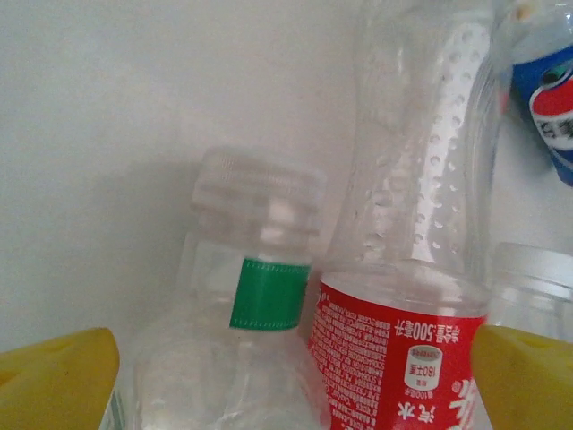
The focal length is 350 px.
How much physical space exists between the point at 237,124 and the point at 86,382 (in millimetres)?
96

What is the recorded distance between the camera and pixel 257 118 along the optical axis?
138 mm

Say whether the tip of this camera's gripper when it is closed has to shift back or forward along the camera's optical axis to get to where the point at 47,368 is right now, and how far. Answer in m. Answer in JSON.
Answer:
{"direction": "back", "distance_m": 0.023}

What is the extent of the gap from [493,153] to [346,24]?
0.104m

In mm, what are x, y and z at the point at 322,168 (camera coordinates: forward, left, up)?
(150, -15, 19)

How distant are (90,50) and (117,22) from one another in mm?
13

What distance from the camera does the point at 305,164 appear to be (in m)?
0.147

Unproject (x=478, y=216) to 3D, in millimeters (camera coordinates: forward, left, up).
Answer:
(184, -100, -1)

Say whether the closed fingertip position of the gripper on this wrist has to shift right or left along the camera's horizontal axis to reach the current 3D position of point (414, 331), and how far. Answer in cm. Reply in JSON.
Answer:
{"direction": "right", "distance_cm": 3.3}

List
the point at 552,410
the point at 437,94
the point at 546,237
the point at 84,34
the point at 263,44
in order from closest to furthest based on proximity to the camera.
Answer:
1. the point at 552,410
2. the point at 84,34
3. the point at 263,44
4. the point at 437,94
5. the point at 546,237

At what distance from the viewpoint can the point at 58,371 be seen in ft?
0.238

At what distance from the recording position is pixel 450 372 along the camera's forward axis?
0.317 feet

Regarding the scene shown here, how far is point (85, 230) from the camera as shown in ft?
0.391

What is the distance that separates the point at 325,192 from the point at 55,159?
0.100 meters

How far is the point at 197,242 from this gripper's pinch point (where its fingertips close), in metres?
0.056

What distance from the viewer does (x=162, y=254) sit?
12.9 centimetres

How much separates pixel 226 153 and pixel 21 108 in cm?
6.7

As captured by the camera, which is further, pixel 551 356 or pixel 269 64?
pixel 269 64

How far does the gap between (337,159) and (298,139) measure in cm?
2.0

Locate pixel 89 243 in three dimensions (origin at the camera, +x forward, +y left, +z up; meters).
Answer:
(0.120, 0.068, -0.010)

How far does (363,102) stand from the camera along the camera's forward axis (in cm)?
15.5

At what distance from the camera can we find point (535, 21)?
0.188 metres

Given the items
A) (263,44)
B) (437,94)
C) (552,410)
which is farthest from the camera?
(437,94)

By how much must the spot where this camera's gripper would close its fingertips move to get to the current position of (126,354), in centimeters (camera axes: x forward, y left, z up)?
(3.0, 5.8, -1.4)

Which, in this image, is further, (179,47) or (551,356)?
(179,47)

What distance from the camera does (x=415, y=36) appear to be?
0.529 feet

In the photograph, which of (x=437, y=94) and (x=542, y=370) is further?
(x=437, y=94)
